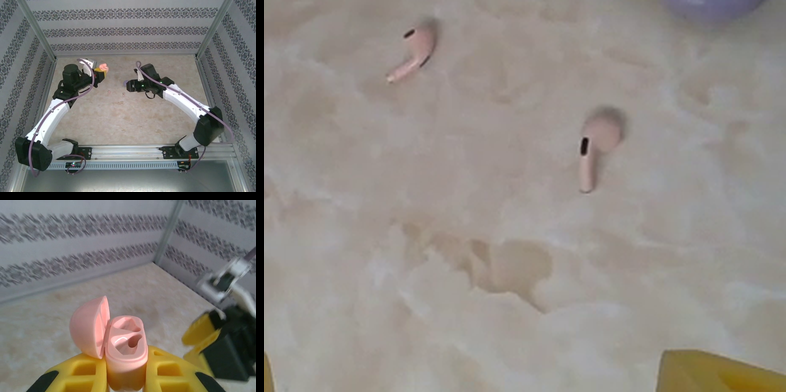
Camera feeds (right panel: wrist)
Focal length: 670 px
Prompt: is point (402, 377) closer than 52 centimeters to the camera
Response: Yes

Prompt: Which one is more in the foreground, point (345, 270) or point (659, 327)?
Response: Point (659, 327)

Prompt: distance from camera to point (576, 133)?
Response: Approximately 29.8 centimeters

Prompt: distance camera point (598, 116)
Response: Approximately 29.3 centimeters

